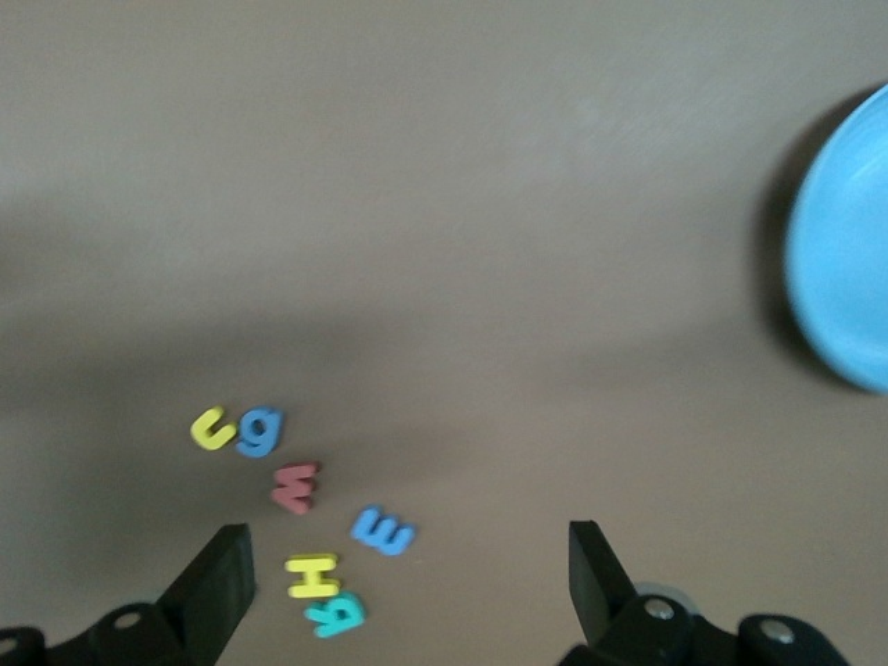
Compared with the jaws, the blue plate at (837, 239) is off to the right.
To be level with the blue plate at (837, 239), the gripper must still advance 17.5cm.
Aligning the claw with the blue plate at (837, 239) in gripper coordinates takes 25.4cm right and 9.9cm up.
